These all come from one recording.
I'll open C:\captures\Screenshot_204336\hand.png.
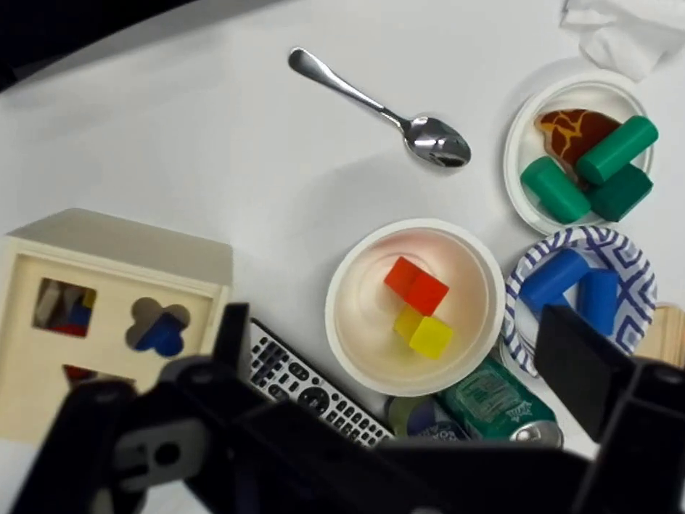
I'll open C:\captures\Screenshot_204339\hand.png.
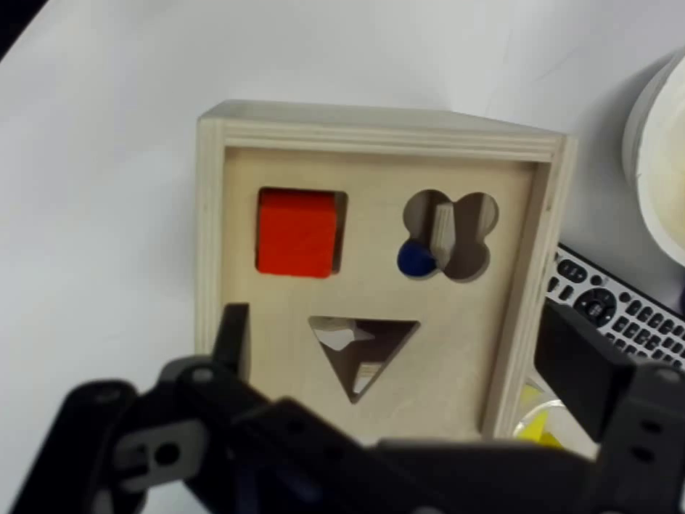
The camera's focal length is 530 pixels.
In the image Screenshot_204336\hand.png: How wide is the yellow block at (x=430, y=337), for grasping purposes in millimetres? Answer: 29 millimetres.
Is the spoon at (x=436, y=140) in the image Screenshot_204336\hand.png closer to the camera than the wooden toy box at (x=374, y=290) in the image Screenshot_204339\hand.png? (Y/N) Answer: N.
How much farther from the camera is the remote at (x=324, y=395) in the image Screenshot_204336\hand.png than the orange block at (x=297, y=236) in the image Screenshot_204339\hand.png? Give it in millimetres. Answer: 291 millimetres.
